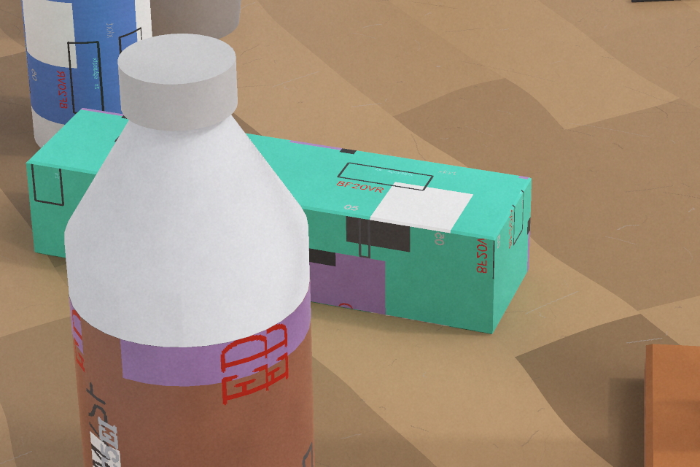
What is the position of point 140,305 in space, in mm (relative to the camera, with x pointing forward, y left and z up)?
(562, 53, -18)

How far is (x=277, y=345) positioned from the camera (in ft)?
1.90

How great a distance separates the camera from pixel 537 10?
3.227 ft

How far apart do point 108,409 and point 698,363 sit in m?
0.21

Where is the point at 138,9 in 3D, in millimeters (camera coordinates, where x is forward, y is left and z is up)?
(846, 81, 86)

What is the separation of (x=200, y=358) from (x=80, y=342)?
0.122 ft

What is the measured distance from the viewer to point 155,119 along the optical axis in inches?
21.81

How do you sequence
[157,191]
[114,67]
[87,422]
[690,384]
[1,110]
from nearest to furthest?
1. [157,191]
2. [87,422]
3. [690,384]
4. [114,67]
5. [1,110]

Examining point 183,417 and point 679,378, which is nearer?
point 183,417

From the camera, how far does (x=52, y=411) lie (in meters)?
0.71

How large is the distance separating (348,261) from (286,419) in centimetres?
17.0

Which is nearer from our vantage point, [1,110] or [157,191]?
[157,191]

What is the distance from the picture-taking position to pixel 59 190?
78.5 centimetres

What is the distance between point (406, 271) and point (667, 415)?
11.3cm

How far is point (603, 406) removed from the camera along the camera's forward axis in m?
0.71

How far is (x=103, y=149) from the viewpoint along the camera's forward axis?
0.79 m

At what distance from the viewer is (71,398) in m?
0.72
